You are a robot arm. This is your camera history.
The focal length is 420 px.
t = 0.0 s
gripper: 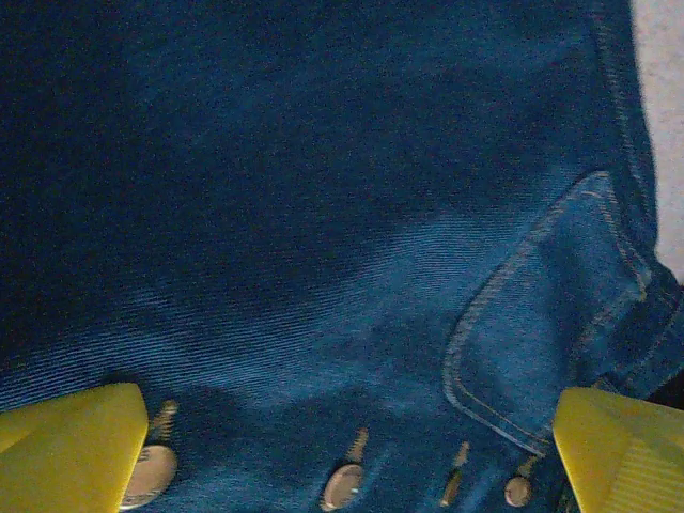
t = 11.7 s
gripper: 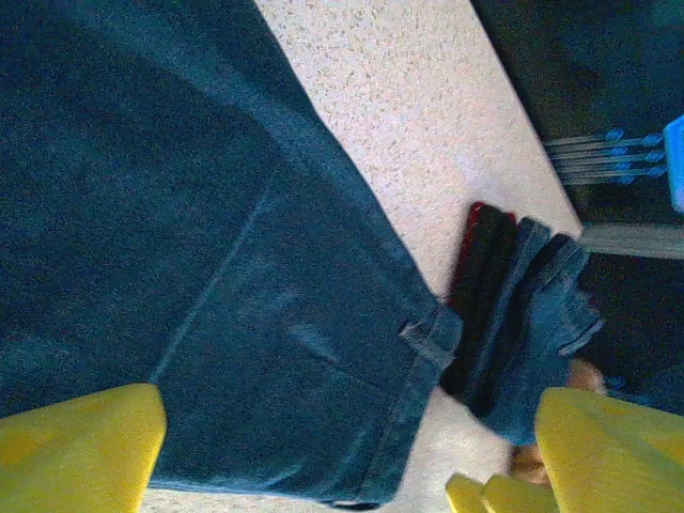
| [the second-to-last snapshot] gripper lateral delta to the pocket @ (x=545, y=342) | Right: 10.1 cm |
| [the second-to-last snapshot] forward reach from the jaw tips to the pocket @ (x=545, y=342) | 10.2 cm |
